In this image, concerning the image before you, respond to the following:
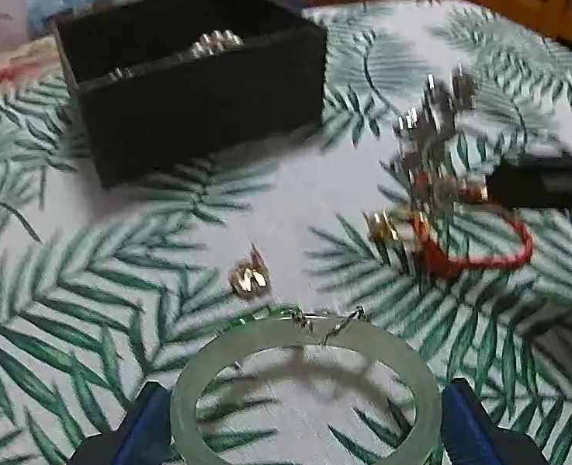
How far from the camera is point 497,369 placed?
0.152 metres

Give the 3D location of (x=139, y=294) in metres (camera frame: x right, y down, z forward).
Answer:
(-0.057, 0.023, 0.178)

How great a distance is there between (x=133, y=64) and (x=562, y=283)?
0.952 ft

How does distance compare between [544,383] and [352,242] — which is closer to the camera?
[544,383]

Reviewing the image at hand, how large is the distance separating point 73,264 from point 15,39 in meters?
2.038

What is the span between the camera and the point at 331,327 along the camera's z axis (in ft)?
0.476

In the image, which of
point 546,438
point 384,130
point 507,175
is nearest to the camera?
point 546,438

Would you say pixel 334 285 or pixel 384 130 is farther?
pixel 384 130

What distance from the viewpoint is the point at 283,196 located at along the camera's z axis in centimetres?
21.9

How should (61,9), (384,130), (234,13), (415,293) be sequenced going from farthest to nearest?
1. (61,9)
2. (234,13)
3. (384,130)
4. (415,293)

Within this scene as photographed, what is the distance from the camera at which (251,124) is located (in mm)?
244

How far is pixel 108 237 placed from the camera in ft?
0.660

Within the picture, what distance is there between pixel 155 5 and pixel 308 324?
24.9cm

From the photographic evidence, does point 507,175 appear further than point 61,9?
No

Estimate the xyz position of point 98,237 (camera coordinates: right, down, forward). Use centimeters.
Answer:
(-8.4, 0.1, 20.1)

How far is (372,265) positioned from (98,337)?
110mm

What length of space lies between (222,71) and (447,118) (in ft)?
0.360

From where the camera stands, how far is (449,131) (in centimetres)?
15.7

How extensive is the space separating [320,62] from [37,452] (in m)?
0.218

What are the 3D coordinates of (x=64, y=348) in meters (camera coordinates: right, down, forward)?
(-0.082, 0.041, 0.159)

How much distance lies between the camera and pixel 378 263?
19.0 centimetres

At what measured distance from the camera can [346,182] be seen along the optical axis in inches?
8.93

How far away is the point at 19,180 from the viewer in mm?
233
